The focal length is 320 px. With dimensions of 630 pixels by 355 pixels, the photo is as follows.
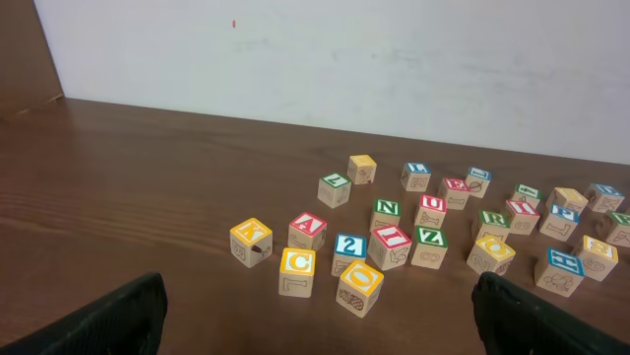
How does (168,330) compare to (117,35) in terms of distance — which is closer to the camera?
(168,330)

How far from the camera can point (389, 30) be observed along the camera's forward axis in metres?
0.52

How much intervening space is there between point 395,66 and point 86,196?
49.5 cm

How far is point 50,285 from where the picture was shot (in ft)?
0.89

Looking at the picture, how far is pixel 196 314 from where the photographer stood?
262 mm

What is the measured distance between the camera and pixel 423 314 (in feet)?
0.93

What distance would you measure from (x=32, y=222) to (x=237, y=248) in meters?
0.22

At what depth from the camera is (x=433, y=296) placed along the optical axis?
301mm

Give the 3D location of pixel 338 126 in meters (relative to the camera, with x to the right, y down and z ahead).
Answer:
(0.040, -0.099, 0.619)

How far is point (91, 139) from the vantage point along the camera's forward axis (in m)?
0.49

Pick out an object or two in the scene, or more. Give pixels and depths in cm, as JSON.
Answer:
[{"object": "white wall", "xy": [345, 59], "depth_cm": 55.4}]

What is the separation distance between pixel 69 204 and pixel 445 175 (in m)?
0.51

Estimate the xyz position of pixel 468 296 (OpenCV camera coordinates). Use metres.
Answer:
(0.144, 0.113, 0.304)

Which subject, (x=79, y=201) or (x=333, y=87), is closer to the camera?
(x=79, y=201)

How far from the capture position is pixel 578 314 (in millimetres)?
298

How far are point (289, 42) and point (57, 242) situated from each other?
431mm

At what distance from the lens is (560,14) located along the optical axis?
0.49 meters

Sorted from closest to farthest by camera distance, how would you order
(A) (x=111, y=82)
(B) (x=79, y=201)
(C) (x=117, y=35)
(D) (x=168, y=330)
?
1. (D) (x=168, y=330)
2. (B) (x=79, y=201)
3. (C) (x=117, y=35)
4. (A) (x=111, y=82)
